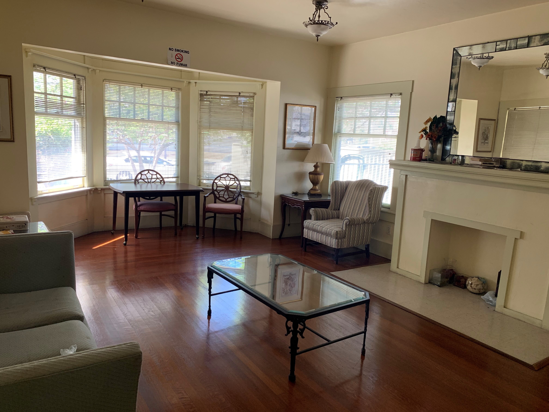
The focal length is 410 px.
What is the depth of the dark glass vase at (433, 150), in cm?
444.9
